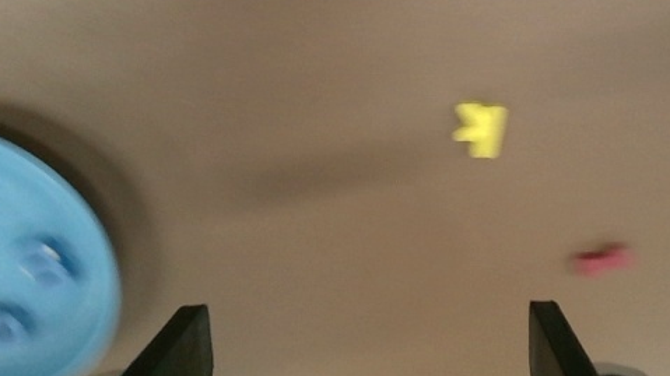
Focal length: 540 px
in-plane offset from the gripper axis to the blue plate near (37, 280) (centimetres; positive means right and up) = [-22, -6]
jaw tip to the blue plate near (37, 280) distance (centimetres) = 29
